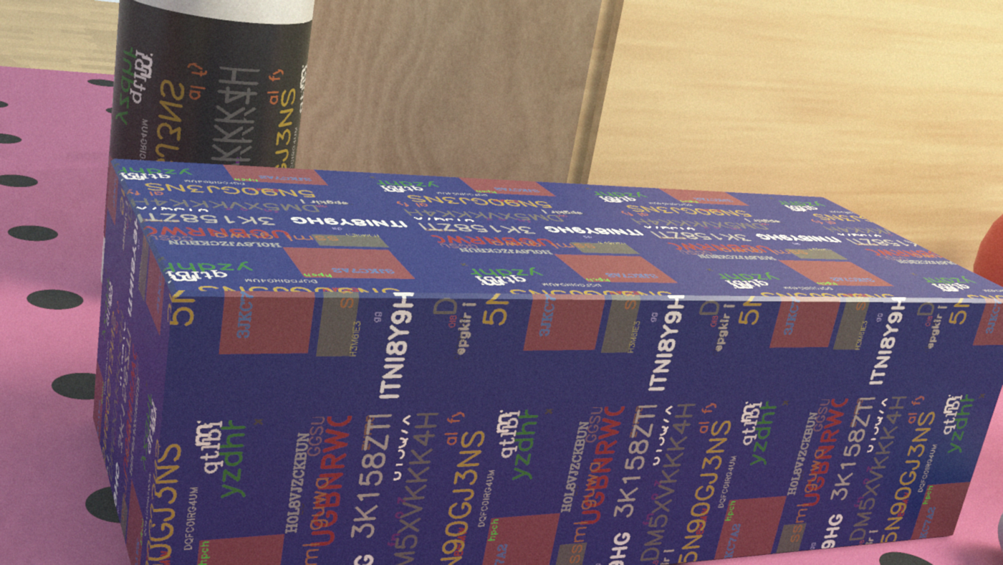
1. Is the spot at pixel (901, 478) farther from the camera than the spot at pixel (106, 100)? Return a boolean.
false
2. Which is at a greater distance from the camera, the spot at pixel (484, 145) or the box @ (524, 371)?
the spot at pixel (484, 145)
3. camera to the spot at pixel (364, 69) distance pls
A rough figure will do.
about 487 millimeters
